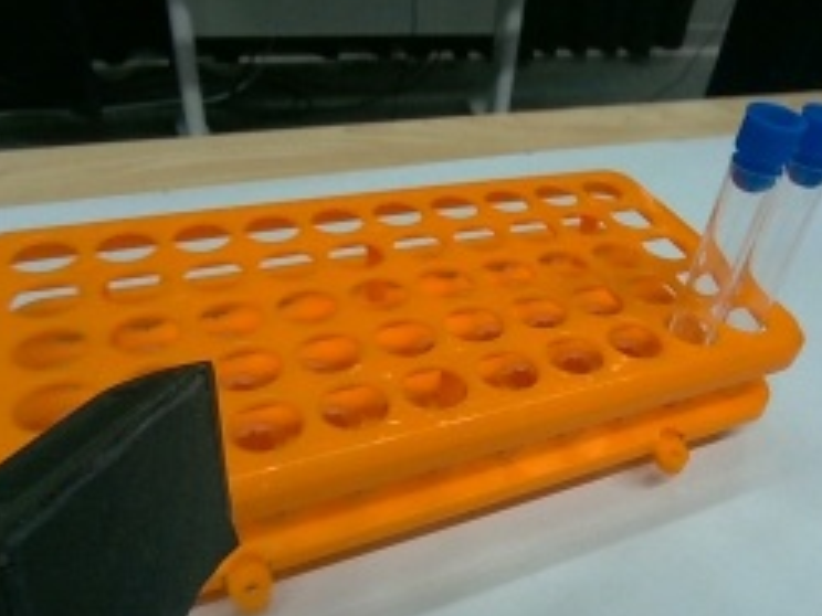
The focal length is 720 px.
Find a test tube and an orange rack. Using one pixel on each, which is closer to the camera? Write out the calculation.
Test tube: at (773, 124), depth ≈ 18.4 cm
Orange rack: at (425, 322), depth ≈ 21.7 cm
Compare the depths: 18.4 < 21.7
Closer to the camera: test tube
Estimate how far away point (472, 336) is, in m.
0.224
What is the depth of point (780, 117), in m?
0.187
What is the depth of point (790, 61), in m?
1.352
